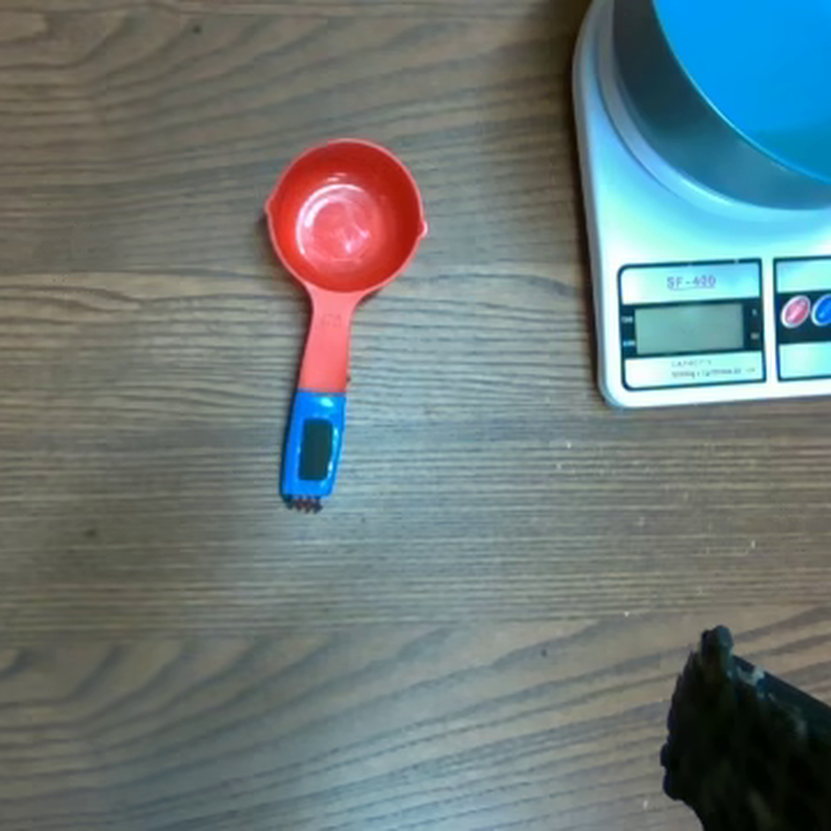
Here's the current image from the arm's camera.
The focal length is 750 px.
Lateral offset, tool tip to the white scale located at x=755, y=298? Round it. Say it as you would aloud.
nineteen centimetres right
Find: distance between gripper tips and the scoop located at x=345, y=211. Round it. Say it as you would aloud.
twenty-six centimetres
